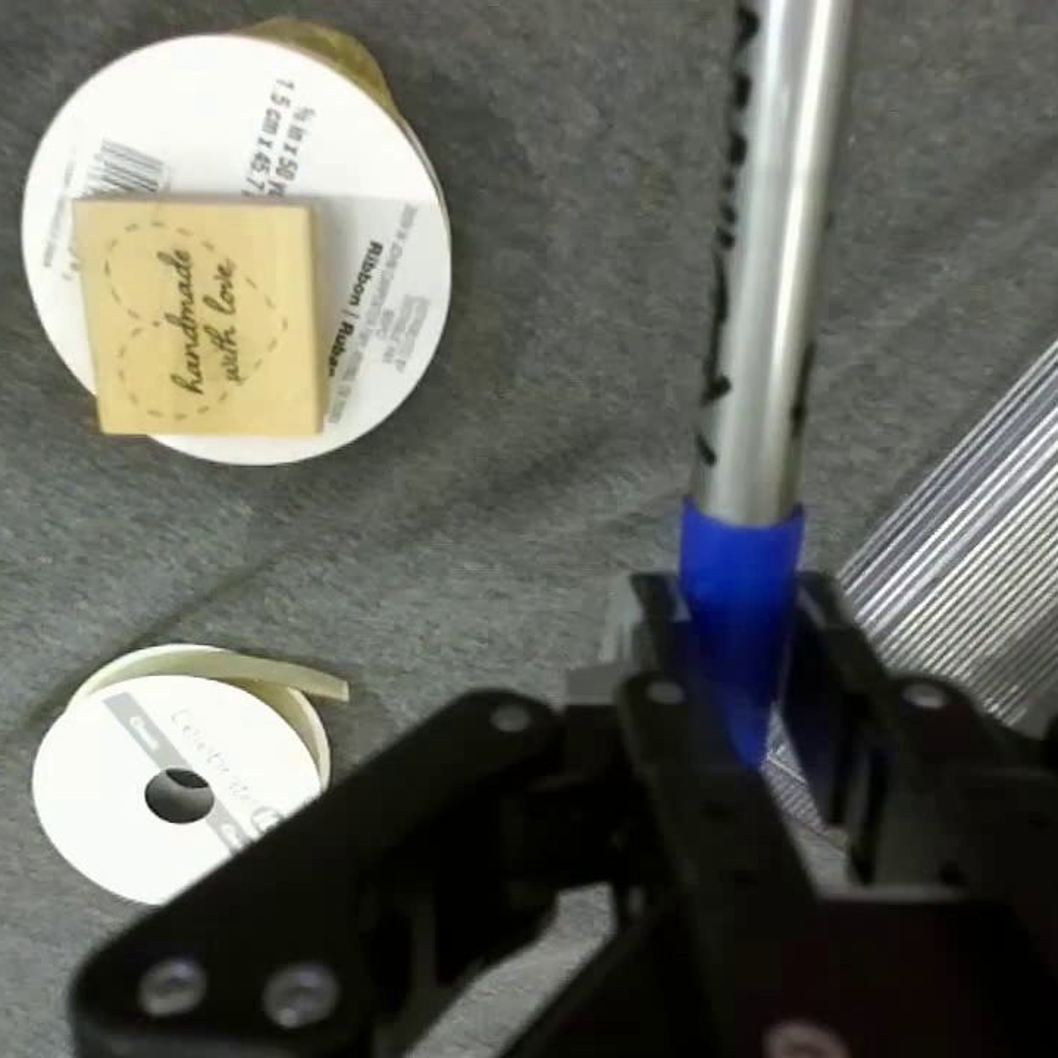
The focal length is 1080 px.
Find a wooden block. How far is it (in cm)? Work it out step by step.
Location: (203, 316)
Endpoints: (200, 196), (200, 435)
Span in the image = 435 - 196 = 239 px
Real span ≈ 5.3 cm
Distance from the camera = focal length * real span / span in the image = 1080 * 5.3 / 239 = 23.9 cm
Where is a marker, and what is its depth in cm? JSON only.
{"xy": [776, 265], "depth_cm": 13.6}
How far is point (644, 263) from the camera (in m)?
0.281
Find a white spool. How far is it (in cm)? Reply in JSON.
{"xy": [387, 281], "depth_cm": 25.9}
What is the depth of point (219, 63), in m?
0.236
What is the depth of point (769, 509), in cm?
15.0
